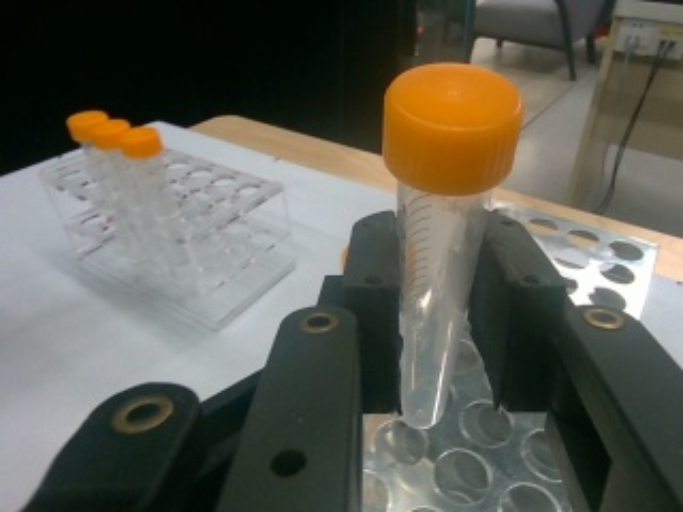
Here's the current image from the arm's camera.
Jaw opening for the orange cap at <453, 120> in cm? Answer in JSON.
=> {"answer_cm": 1.8}
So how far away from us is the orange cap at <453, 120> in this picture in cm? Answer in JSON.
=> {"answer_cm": 5.9}
